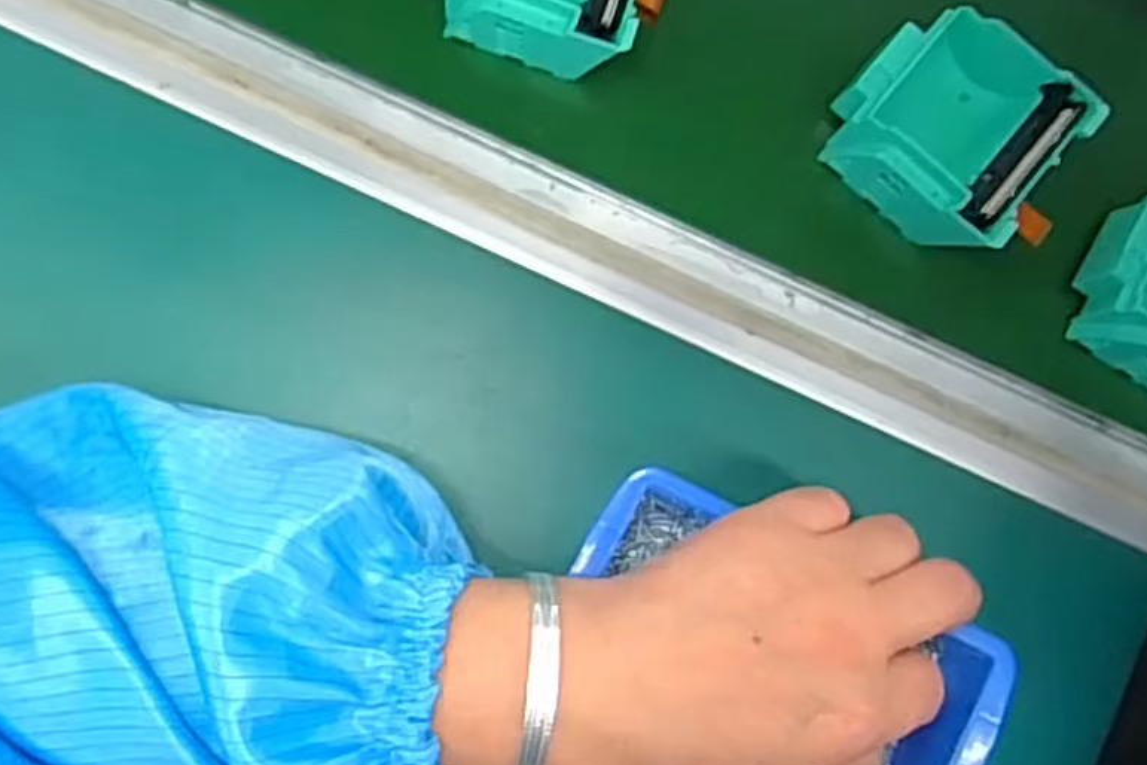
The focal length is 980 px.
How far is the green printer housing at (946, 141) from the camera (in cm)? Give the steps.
Edges: (847, 84), (1045, 234)
Physical size: about 9.7 cm
Size in pixels = sqrt((1045 - 847)^2 + (234 - 84)^2) = 248 px
Depth = focal length * physical size / size in pixels = 980 * 9.7 / 248 = 38.3 cm
